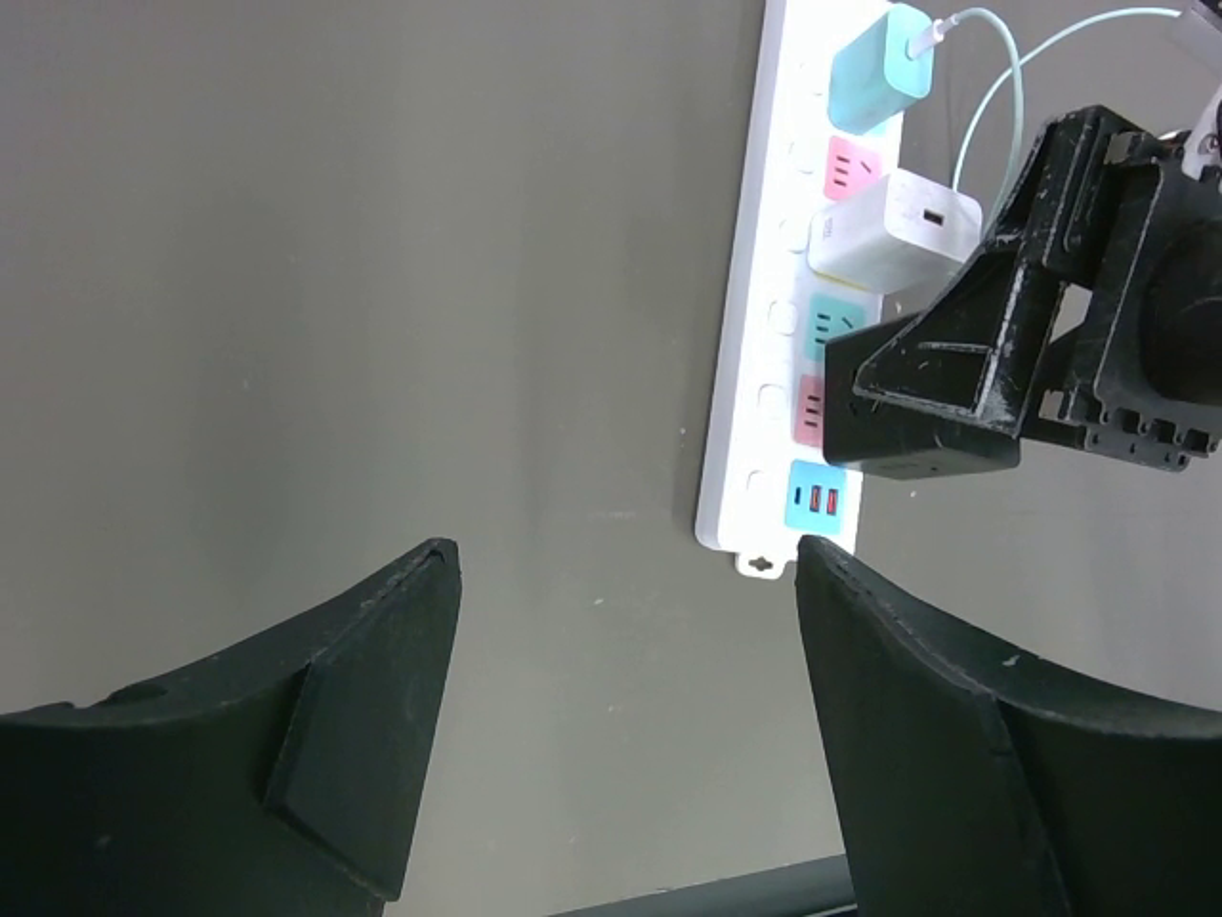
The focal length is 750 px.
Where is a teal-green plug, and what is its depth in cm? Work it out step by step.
Location: (881, 81)
Endpoints: (856, 40), (910, 106)
Apparent size = sqrt((910 - 856)^2 + (106 - 40)^2) = 85 px
Real size: about 4.2 cm
Depth = focal length * real size / apparent size = 750 * 4.2 / 85 = 37.1 cm
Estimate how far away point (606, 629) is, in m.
0.36
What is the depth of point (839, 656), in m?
0.12
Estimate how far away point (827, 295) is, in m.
0.37
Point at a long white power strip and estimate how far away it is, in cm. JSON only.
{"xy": [770, 491], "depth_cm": 35.8}
